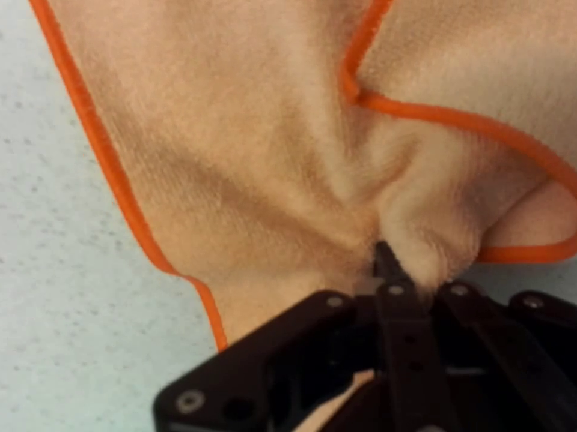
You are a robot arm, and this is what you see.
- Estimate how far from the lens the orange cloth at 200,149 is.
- The camera is 153 millimetres from the orange cloth at 200,149.
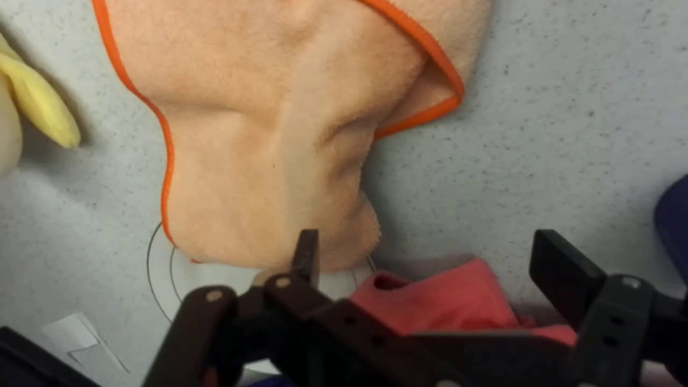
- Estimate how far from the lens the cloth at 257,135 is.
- The camera is 213 millimetres from the cloth at 257,135.
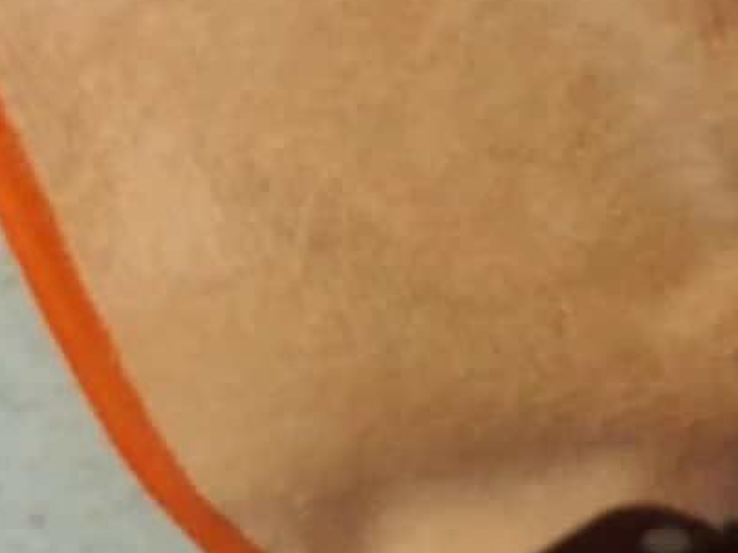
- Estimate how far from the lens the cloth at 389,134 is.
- The camera is 163 millimetres from the cloth at 389,134.
